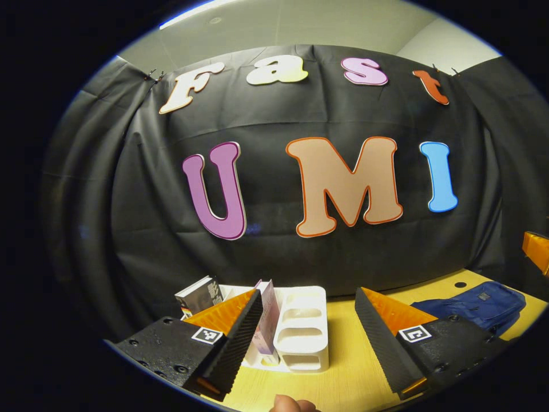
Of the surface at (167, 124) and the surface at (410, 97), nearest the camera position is the surface at (410, 97).
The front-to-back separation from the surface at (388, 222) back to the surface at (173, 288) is 105 mm.
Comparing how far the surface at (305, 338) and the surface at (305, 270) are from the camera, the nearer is the surface at (305, 338).
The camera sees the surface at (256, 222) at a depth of 555 mm.
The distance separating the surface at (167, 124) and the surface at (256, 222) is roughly 606 mm.
